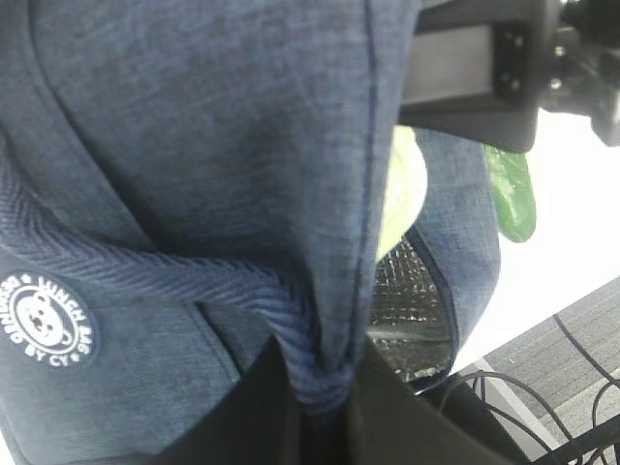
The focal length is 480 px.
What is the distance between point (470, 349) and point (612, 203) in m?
0.174

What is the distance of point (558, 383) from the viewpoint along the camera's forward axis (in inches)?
50.94

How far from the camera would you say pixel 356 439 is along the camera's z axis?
0.067 meters

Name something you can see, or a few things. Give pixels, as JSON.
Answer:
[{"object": "round white logo", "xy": [48, 325]}]

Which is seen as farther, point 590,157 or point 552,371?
point 552,371

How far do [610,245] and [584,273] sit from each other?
0.114 ft

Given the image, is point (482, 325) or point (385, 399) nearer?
point (385, 399)

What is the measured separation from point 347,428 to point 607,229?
417 mm

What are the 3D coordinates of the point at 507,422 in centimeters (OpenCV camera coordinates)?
(29.4, 30.7, 71.6)

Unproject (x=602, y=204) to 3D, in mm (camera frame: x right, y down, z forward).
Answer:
(244, -10, 403)

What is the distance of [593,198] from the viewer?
399 millimetres

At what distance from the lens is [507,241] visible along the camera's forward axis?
379 millimetres

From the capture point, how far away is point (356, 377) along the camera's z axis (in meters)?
0.083

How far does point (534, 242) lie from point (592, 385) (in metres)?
1.194

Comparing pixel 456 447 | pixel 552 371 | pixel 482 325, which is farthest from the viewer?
pixel 552 371

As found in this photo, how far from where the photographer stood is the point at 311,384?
0.273 feet

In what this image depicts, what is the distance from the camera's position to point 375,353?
9.4 centimetres

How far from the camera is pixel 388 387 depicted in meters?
0.083
